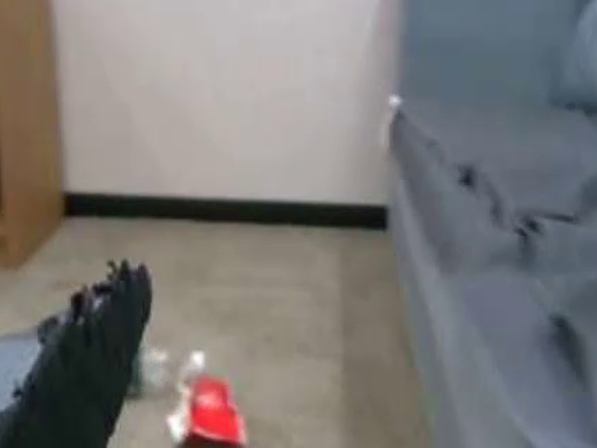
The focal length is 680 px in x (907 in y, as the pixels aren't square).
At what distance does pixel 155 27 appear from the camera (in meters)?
1.727

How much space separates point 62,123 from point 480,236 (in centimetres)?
138.0

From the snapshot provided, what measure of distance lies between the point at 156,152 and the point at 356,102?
51.2 centimetres

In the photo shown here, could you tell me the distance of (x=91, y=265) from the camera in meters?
1.533

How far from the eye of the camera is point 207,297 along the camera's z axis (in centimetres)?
140.4

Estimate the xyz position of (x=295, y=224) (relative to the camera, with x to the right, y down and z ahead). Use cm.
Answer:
(-0.4, 0.2, 180.1)

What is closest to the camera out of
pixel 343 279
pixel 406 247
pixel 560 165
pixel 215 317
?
pixel 560 165

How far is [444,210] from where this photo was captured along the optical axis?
763 millimetres

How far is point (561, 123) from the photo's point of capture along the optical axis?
119.6cm

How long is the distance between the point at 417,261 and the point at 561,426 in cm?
53.9

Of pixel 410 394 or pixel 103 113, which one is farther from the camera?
pixel 103 113

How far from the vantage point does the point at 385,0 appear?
1.695 meters

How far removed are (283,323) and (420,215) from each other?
0.478 meters

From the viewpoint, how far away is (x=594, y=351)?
41.6 cm

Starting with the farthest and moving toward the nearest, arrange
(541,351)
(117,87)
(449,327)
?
(117,87), (449,327), (541,351)

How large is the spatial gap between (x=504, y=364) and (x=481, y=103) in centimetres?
104.4

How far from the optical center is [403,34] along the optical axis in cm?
157.6

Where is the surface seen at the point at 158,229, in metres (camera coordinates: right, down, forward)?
(-0.342, 0.014, 1.746)

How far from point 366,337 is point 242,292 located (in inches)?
11.58

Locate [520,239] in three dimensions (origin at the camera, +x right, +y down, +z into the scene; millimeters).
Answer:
(204, 10, 604)

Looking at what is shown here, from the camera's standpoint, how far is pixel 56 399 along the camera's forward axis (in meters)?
0.088

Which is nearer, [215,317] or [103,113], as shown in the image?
[215,317]

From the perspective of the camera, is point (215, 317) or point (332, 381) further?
point (215, 317)
